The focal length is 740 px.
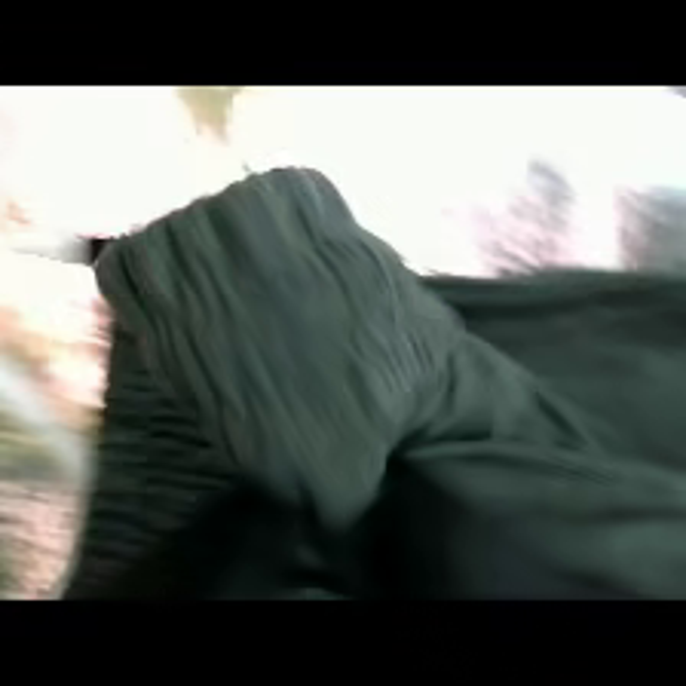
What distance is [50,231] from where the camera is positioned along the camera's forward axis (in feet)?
0.813

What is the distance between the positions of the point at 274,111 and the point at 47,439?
0.455 feet

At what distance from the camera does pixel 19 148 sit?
24.5cm

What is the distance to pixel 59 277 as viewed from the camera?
250 mm

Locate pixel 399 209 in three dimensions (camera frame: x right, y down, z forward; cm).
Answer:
(3.0, -5.5, 28.1)

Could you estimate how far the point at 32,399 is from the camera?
0.256 m

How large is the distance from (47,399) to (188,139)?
0.102m

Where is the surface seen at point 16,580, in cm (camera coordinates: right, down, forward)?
(-10.8, 8.0, 26.2)

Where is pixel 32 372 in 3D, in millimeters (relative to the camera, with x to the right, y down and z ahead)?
(-100, 6, 254)

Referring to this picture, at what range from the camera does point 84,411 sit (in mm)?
258

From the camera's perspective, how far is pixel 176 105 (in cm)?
24.8

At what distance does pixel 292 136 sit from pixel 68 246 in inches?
3.35

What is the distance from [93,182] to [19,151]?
2.6 centimetres

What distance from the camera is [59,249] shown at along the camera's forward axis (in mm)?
249

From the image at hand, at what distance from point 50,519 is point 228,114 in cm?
15.5

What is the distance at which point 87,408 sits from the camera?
257mm

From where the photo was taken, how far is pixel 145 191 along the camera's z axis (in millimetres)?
250
